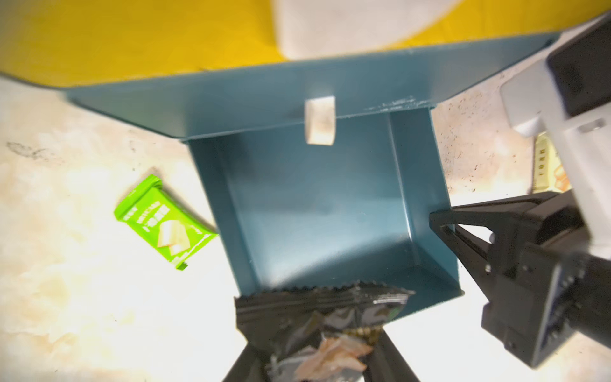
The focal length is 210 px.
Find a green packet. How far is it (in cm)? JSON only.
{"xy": [177, 235], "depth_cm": 20.9}
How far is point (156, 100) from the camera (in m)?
0.075
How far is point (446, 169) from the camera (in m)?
0.240
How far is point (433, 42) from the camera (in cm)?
6.4
